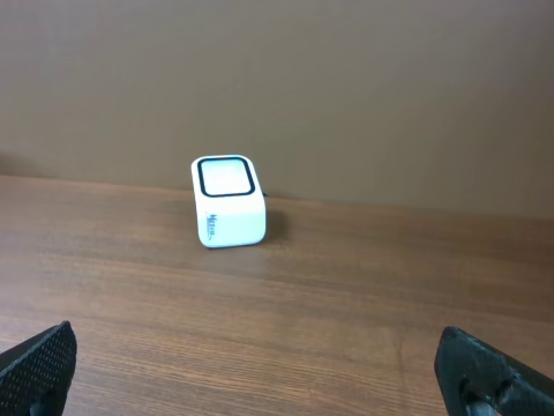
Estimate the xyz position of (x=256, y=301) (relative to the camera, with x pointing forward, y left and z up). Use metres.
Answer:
(0.393, 0.022, -0.098)

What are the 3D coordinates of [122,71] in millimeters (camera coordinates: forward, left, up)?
(580, 246, 218)

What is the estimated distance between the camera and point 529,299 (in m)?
0.418

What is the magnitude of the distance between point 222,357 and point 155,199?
14.03 inches

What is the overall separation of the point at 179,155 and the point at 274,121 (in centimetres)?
17.4

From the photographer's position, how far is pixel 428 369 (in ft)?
1.066

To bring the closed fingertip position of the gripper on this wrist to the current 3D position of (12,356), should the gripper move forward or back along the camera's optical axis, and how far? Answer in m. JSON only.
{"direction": "back", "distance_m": 0.024}

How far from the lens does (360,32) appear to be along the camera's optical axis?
1.691ft

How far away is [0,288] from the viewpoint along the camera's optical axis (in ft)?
1.279

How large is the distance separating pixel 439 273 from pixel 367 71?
0.290m

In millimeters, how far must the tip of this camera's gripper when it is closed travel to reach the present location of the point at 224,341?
265

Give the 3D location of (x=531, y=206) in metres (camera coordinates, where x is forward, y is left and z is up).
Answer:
(0.591, -0.389, 0.003)

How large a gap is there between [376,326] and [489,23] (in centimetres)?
41.3

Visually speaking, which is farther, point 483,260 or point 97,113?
point 97,113

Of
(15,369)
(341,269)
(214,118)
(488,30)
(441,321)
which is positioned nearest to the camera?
(15,369)

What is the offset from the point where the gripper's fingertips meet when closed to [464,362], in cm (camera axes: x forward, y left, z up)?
(-1.0, -4.7, 0.1)

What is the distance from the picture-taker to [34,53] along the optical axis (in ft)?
1.923

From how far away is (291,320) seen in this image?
1.216ft

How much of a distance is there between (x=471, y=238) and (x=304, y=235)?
0.233 m

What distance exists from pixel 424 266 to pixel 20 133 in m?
0.706

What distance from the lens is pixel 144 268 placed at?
1.436ft

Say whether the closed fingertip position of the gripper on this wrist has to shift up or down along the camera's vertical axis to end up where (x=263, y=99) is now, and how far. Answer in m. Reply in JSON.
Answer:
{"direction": "up", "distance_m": 0.200}

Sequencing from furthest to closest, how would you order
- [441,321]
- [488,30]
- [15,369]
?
[488,30], [441,321], [15,369]

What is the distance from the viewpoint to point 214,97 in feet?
1.904

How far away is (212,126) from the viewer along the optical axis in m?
0.601

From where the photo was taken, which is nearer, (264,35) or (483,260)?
(483,260)

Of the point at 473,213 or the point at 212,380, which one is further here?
the point at 473,213
